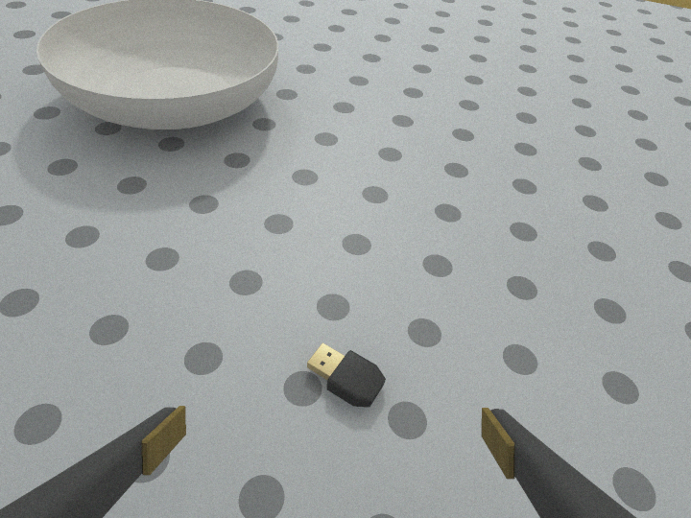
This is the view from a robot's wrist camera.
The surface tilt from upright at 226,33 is 31 deg.
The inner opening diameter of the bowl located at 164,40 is 145 millimeters.
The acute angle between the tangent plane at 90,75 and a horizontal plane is 32 deg.
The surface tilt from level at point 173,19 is 68 deg.
